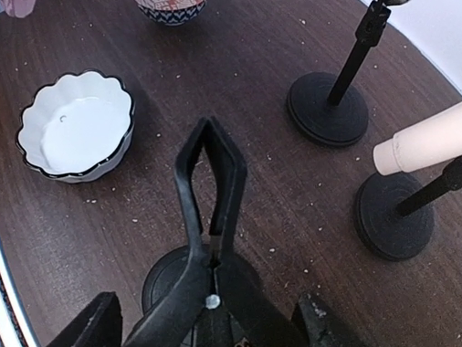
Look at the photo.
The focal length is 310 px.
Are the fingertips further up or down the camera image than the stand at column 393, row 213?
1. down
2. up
1. down
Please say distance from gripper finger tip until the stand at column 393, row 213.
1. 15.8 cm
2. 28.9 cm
2. 28.9 cm
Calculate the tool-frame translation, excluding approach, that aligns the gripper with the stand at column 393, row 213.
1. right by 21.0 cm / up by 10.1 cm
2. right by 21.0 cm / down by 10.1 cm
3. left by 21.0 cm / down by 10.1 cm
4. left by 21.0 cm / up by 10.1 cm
2. right by 21.0 cm / down by 10.1 cm
